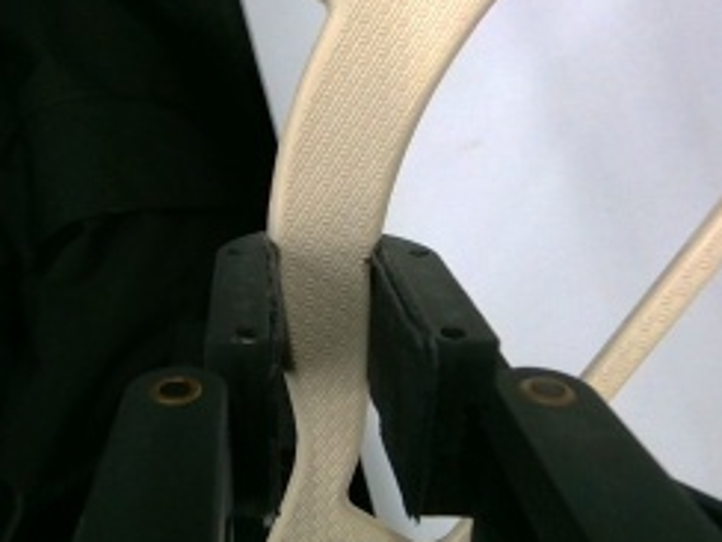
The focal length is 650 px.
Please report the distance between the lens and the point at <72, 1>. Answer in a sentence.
That's 30.0 centimetres.

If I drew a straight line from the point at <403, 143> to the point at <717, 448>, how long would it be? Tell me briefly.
Best guess: 20.8 centimetres.

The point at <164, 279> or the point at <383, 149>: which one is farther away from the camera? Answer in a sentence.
The point at <164, 279> is the farther one.

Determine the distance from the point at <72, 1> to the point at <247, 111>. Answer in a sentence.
My estimate is 10.3 centimetres.

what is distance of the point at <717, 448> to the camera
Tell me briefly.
About 23.9 centimetres.

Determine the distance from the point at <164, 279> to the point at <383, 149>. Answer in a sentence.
I get 22.9 centimetres.

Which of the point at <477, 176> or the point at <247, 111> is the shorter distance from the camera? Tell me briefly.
The point at <477, 176>, by the look of it.

